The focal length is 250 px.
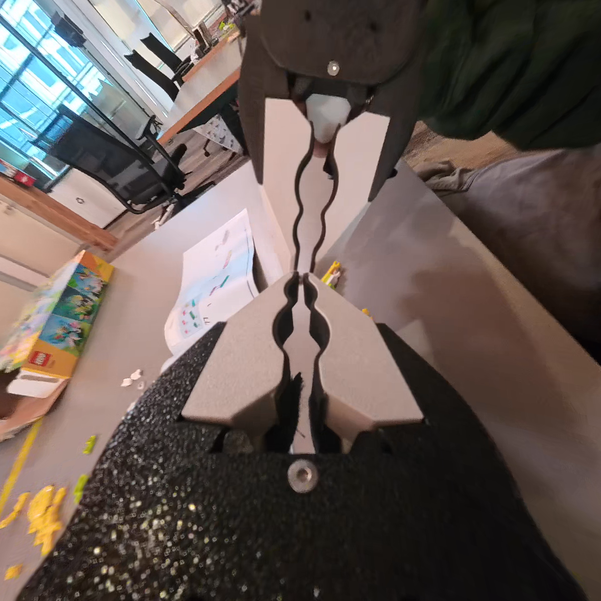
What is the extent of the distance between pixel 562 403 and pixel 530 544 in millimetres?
110

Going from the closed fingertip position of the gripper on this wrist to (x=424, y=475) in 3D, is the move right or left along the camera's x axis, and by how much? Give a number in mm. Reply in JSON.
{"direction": "right", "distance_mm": 24}

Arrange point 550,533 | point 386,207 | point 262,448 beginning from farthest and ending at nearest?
point 386,207 > point 262,448 > point 550,533

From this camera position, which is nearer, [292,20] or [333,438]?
[292,20]

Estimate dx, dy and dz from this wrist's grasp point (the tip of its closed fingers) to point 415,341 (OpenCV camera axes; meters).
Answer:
(0.075, 0.042, 0.012)

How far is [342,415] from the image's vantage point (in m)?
0.07

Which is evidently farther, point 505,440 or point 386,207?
point 386,207

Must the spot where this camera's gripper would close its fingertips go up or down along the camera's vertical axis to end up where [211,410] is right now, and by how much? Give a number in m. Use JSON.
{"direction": "down", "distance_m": 0.044}

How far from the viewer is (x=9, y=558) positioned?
0.838ft

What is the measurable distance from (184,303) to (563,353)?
1.071 feet

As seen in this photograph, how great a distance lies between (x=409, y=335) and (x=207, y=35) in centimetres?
320.3

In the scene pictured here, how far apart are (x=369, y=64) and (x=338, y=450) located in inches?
8.10

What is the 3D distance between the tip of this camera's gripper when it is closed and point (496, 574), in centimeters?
13.1

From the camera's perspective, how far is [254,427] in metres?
0.07

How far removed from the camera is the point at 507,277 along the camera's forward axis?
6.11 inches

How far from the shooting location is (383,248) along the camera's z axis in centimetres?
21.3

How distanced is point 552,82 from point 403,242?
160mm

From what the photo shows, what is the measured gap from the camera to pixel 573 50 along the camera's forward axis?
0.570 ft

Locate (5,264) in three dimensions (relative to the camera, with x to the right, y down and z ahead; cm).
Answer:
(-376.6, -45.7, 321.5)

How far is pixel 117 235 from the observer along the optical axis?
339.0 centimetres

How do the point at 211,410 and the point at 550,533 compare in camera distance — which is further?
the point at 550,533

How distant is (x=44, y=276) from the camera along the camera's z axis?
355.7cm

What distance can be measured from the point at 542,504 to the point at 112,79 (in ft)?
23.03

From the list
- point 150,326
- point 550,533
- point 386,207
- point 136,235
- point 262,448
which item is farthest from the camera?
point 136,235

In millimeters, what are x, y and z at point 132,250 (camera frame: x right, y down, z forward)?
(-365, -109, 547)

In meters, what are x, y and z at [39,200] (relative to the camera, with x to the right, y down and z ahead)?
(-2.697, -1.031, 2.607)

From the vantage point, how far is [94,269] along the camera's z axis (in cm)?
50.6
